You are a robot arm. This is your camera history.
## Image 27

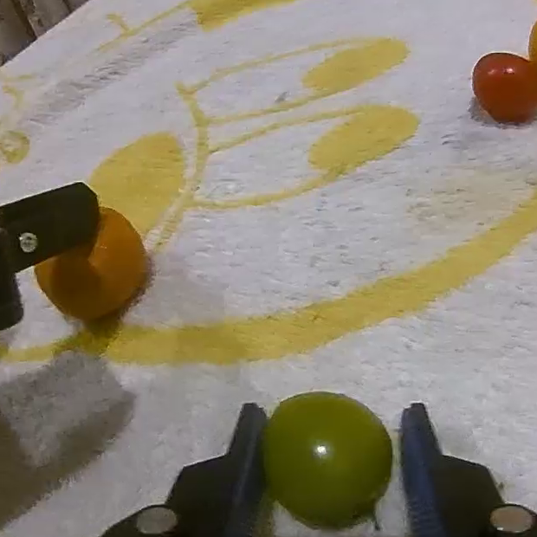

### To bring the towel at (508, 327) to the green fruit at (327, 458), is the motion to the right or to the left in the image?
left

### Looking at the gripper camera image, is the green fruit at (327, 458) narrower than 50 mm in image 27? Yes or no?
yes

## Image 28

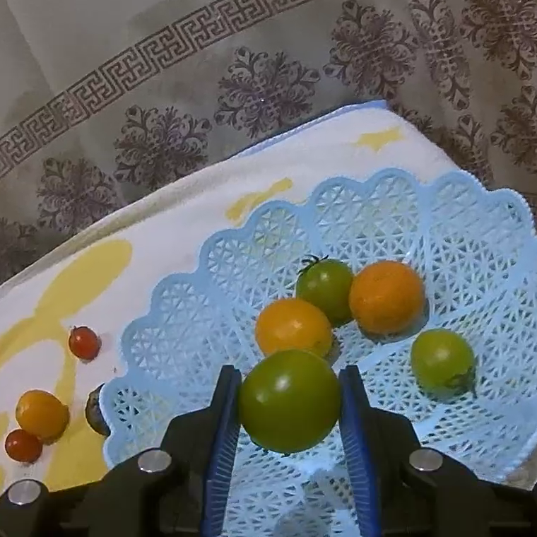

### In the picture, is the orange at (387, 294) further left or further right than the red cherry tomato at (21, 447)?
right

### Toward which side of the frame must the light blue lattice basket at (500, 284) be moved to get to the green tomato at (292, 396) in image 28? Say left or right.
left

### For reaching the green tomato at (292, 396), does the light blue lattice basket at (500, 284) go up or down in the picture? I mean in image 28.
down

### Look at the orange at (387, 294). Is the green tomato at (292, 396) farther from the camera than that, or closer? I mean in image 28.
closer

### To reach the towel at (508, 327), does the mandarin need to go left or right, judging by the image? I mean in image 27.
right

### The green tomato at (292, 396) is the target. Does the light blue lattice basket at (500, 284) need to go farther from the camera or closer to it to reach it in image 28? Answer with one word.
closer

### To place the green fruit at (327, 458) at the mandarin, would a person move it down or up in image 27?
up

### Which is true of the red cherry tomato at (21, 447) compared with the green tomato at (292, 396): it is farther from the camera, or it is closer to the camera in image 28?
farther

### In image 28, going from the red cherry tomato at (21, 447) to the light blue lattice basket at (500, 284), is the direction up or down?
up

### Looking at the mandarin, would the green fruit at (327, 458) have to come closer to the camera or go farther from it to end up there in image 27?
farther

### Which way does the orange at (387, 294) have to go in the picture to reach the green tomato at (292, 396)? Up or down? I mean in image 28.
down

